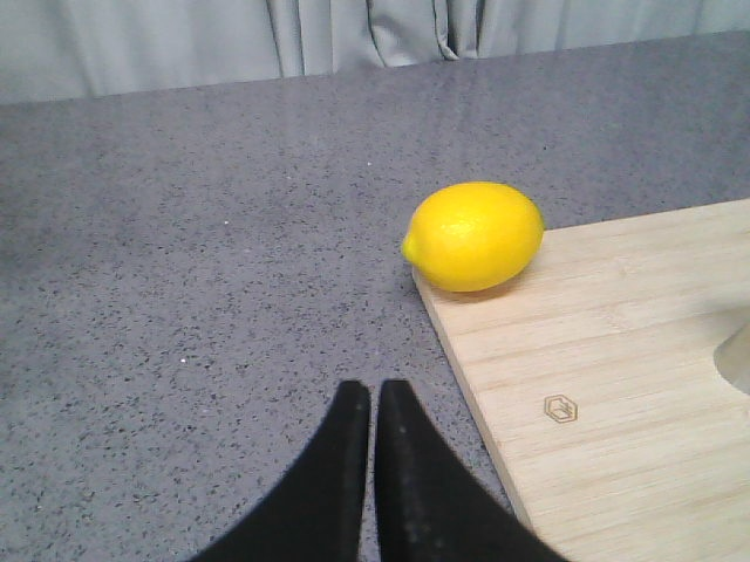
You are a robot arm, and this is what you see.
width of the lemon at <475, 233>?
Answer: I'd estimate 7.6cm.
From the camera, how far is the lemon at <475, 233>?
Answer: It's about 32.1cm away.
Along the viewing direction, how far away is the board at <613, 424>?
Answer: 29.4cm or so.
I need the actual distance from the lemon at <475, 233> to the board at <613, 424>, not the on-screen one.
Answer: ~12.0cm
